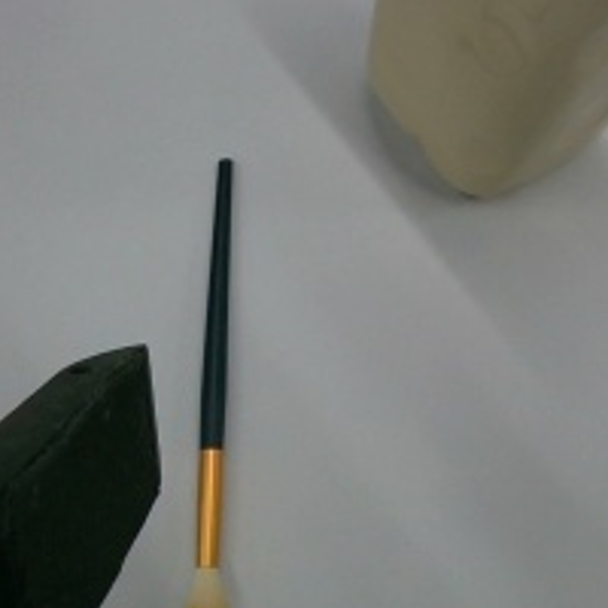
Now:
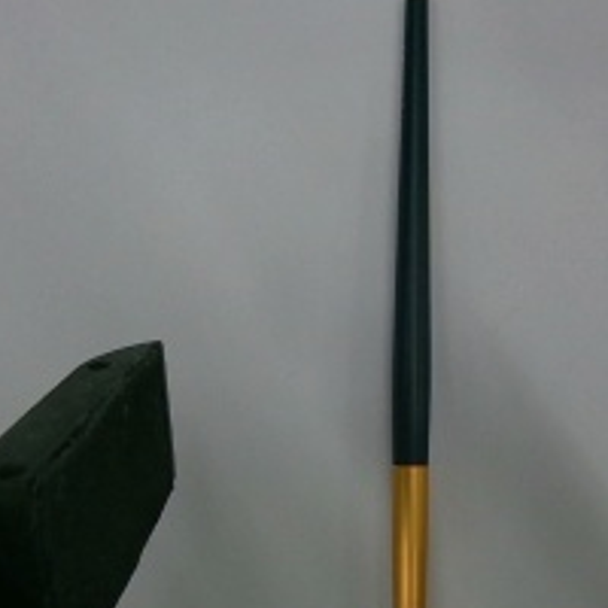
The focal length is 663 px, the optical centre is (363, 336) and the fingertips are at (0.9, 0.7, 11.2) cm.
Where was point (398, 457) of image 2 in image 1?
[202, 444]
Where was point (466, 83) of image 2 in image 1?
[257, 213]
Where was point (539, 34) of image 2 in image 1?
[305, 184]
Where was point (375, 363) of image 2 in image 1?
[191, 384]
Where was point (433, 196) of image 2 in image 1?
[233, 279]
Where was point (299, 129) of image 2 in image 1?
[145, 240]
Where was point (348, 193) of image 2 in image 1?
[176, 278]
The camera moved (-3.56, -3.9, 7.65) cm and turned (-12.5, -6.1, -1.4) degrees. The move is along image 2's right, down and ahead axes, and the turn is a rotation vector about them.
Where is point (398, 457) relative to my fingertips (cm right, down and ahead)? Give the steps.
Same point in image 1: (202, 444)
Lens distortion: small
With the camera's turn undone = (202, 444) rotated by (12.5, 6.1, 1.4) degrees = (276, 295)
Shift in y = 295 - 457 = -162 px
Pixels from centre = 295 - 336 = -41 px
Depth = (focal length * move down - pixels from centre * move ahead) / shift = (663 * (-3.9) - (-41) * 7.65) / (-162) = (-2585.7 - (-313.65)) / (-162) = -2272.05 / (-162) = 14.0 cm
Right of the camera = (x - centre x) * depth / focal length = (398 - 363) * 14.0 / 663 = 0.7 cm
Down from the camera = (y - centre y) * depth / focal length = (457 - 336) * 14.0 / 663 = 2.6 cm
Offset = (right, down, depth) - fingertips = (0.7, 2.6, 14.0) - (0.9, 0.7, 11.2) = (-0.2, 1.9, 2.8) cm
Would the fingertips close on that exact spot? no
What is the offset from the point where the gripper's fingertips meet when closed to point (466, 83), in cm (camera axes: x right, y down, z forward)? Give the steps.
Same point in image 1: (257, 213)
Lens distortion: small
With the camera's turn undone = (257, 213) rotated by (12.5, 6.1, 1.4) degrees = (329, 55)
Shift in x = 329 - 466 = -137 px
Pixels from centre = 329 - 363 = -34 px
Depth = (focal length * move right - pixels from centre * move ahead) / shift = (663 * (-3.56) - (-34) * 7.65) / (-137) = (-2360.28 - (-260.1)) / (-137) = -2100.18 / (-137) = 15.3 cm
Right of the camera = (x - centre x) * depth / focal length = (466 - 363) * 15.3 / 663 = 2.4 cm
Down from the camera = (y - centre y) * depth / focal length = (83 - 336) * 15.3 / 663 = -5.8 cm
Offset = (right, down, depth) - fingertips = (2.4, -5.8, 15.3) - (0.9, 0.7, 11.2) = (1.5, -6.5, 4.1) cm
Would the fingertips close on that exact spot? no
